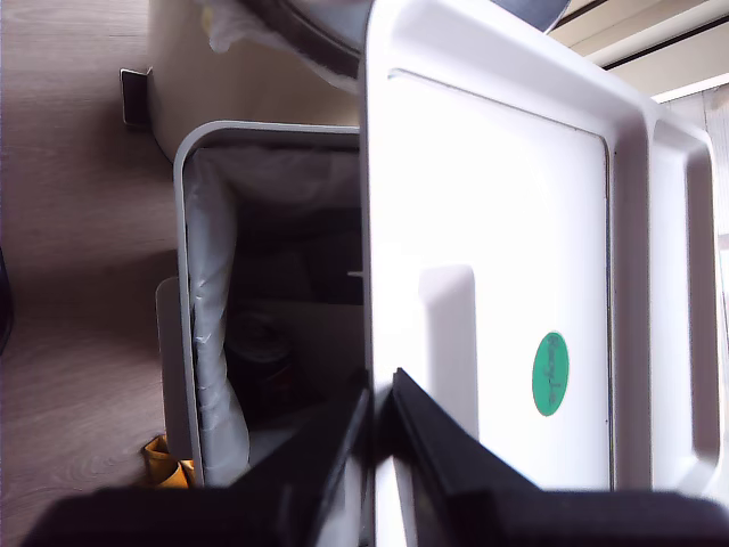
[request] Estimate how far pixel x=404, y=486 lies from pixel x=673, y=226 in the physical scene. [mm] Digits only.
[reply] 240
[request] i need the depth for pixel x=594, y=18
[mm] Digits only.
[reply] 540
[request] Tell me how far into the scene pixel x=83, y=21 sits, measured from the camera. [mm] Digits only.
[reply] 825
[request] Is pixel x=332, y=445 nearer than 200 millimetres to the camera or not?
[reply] yes
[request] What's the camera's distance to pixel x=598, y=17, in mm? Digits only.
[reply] 535
